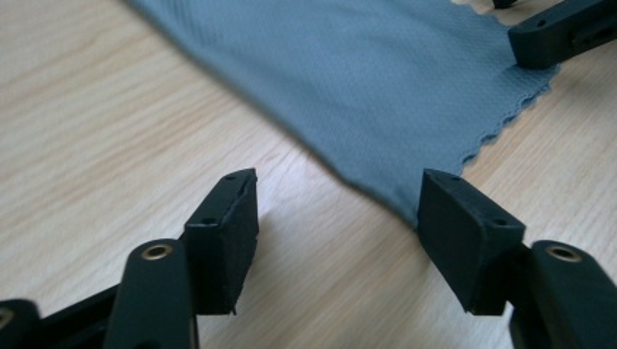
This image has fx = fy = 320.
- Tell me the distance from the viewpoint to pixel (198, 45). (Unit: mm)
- Roughly 151mm from the viewpoint.
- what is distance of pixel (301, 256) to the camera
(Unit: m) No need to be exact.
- 0.10m or so.
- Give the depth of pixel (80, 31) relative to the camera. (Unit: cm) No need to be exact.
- 16cm or so.
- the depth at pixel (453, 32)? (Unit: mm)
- It's 156mm away.
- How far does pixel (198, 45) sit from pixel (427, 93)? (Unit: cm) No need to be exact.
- Around 11cm, point to point.
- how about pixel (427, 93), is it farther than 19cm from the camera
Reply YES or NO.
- NO
